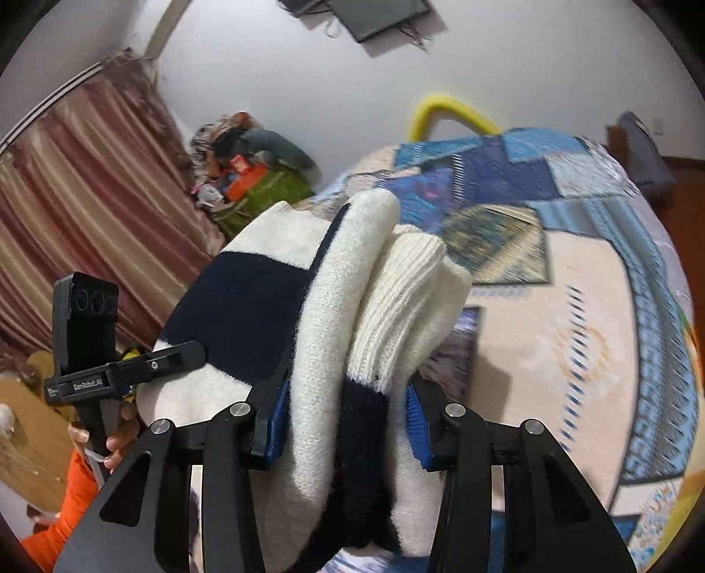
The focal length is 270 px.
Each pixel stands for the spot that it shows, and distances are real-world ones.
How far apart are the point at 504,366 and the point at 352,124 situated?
150.9 centimetres

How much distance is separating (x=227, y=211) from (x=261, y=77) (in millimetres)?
894

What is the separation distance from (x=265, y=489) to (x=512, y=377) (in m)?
0.199

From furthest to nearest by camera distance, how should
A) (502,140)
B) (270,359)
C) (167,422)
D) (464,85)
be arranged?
(464,85)
(502,140)
(270,359)
(167,422)

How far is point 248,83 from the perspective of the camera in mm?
1237

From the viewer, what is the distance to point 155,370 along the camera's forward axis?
0.150 meters

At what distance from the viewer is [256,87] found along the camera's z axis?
49.29 inches

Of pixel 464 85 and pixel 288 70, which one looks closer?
pixel 464 85

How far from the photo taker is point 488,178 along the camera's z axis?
45.4cm

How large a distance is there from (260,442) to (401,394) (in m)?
0.051

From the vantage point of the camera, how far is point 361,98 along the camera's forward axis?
1.162 m

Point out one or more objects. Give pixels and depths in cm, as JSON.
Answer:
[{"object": "yellow curved bar", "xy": [447, 106], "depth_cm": 101.3}, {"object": "white wall", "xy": [308, 88], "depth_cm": 119.4}]

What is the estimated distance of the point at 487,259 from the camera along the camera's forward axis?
0.285 meters

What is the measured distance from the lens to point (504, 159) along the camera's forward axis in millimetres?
448

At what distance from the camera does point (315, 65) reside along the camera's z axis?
1062 millimetres

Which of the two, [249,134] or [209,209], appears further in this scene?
[209,209]

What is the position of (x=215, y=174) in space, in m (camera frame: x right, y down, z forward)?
(-0.894, -0.827, 1.624)

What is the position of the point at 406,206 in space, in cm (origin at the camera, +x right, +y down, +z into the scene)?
(13.2, -18.4, 54.7)
